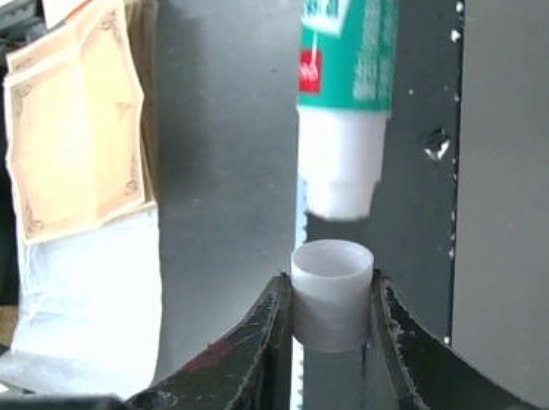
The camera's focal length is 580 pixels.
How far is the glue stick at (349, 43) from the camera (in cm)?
11.2
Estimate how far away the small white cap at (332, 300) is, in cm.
14.1
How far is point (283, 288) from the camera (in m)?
0.142
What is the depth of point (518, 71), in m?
0.326
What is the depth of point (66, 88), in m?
0.592
